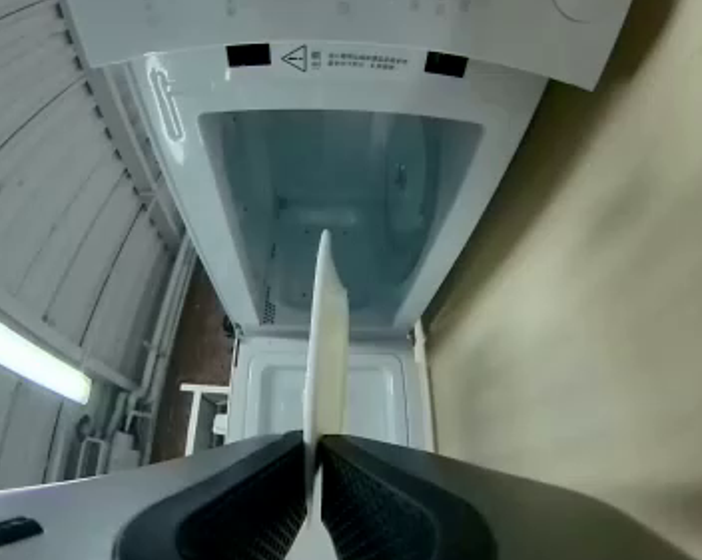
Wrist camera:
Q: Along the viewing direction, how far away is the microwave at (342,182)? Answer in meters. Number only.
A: 0.511
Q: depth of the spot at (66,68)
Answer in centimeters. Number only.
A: 139.0
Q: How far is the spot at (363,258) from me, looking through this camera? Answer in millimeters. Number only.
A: 466
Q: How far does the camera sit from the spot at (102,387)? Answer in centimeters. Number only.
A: 196.9
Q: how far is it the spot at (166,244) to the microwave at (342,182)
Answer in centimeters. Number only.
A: 331.5
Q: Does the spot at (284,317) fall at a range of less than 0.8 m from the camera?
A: yes
